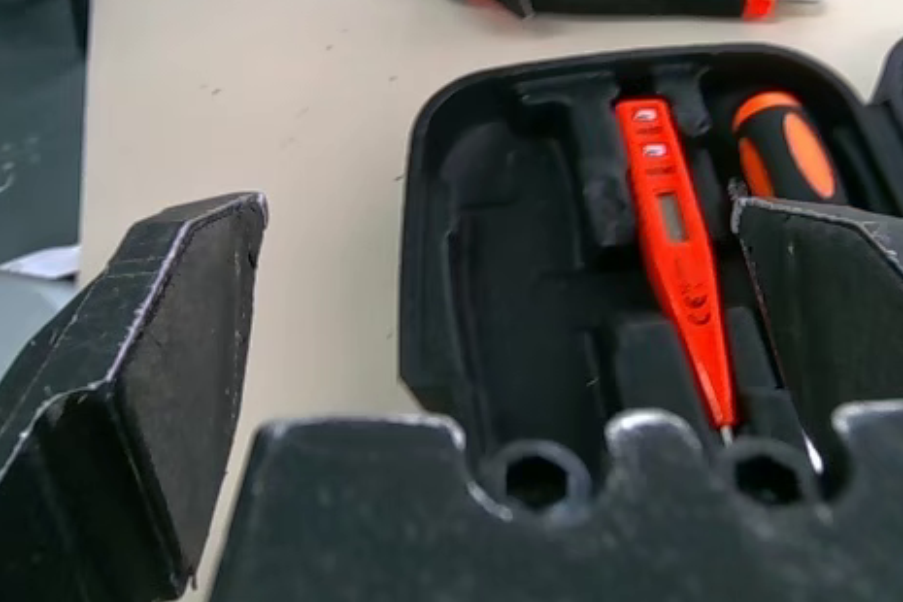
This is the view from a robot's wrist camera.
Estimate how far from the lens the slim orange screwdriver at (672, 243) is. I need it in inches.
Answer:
8.6
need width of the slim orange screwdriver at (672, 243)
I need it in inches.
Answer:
0.7
